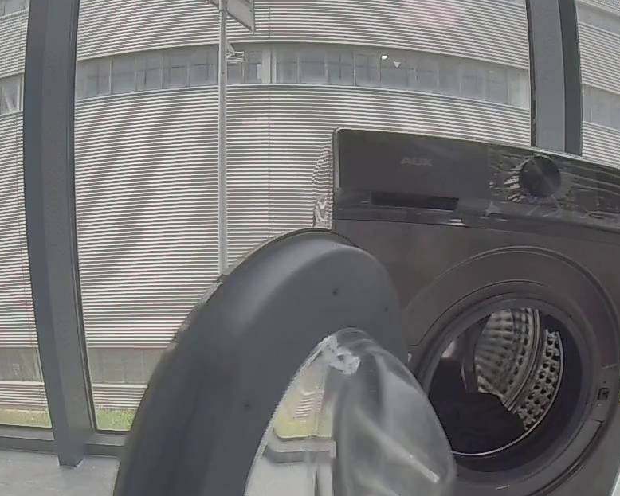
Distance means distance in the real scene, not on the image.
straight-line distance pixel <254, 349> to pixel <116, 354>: 114.6 cm
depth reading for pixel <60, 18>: 106.7 cm
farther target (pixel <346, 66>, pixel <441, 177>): Pixel <346, 66>
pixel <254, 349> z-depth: 23.8 cm
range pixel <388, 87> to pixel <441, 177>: 77.3 cm
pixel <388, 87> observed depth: 122.9 cm
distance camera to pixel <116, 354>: 119.3 cm
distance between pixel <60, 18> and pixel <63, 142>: 37.7 cm
